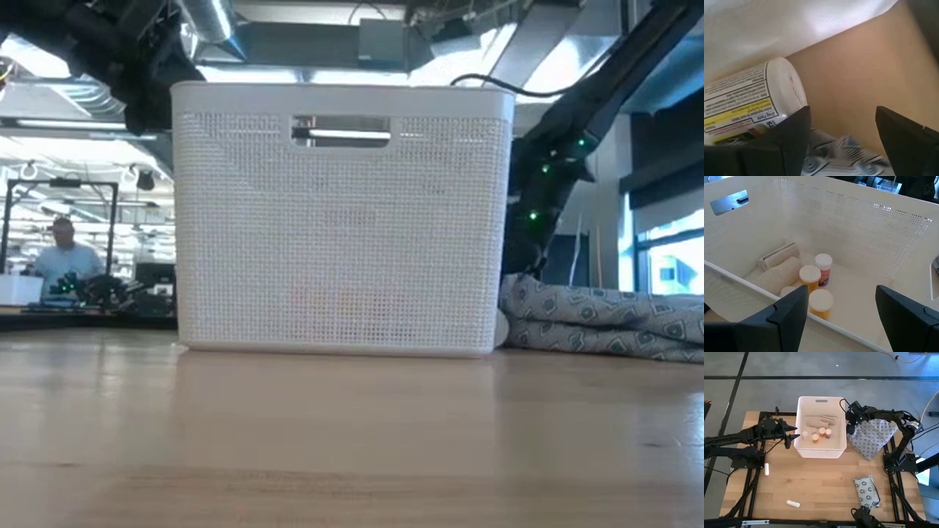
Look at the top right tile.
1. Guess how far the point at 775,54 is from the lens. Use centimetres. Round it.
About 14cm.
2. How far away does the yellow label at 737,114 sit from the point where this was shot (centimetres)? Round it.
That's 9cm.
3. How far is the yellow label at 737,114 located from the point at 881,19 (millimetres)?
Somewhere around 135mm.
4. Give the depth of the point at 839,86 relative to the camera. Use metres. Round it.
Looks like 0.14m.
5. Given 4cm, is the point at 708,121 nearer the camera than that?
no
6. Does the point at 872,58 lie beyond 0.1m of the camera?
yes
